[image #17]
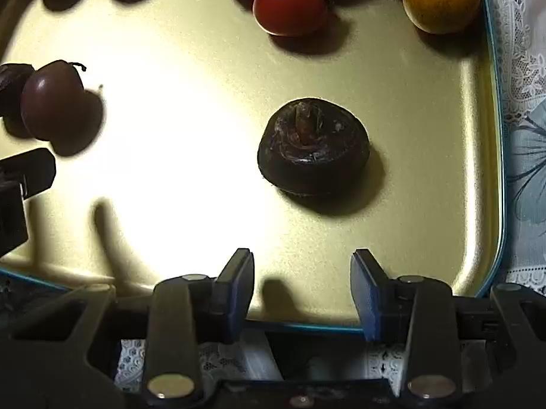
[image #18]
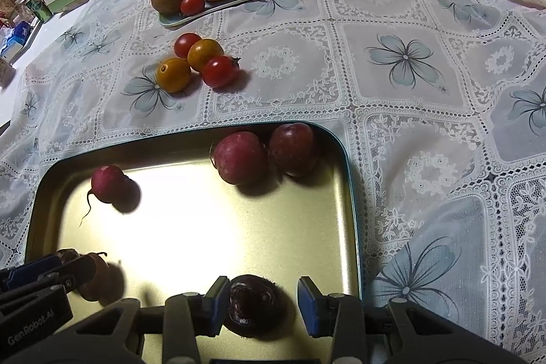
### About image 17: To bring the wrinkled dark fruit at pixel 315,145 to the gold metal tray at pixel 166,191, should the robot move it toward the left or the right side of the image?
Left.

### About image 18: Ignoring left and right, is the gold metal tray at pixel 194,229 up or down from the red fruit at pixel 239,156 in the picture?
Down.

